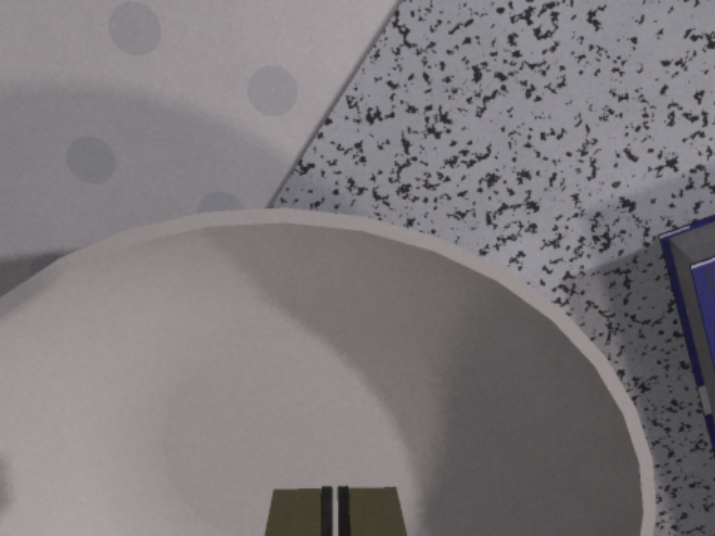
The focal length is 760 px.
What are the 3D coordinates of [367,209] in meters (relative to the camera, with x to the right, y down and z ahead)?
(0.002, -0.015, 0.189)

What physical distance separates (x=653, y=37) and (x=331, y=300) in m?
0.10

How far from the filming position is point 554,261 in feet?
0.64

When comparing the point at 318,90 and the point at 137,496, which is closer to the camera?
the point at 318,90

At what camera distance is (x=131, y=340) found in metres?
0.19

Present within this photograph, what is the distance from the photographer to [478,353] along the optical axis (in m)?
0.19

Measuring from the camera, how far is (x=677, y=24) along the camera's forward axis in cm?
17.2

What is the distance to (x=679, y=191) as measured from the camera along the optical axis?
0.621ft

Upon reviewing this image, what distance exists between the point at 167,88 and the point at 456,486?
135 millimetres

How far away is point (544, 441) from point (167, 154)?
0.12 m

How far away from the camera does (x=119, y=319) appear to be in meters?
0.18

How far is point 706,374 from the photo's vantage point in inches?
8.12

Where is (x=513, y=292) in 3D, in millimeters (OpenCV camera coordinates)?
(31, 5, 152)

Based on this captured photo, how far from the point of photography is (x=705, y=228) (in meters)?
0.19

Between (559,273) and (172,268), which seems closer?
(172,268)

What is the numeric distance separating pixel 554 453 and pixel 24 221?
147 millimetres

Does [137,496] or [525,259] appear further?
[137,496]

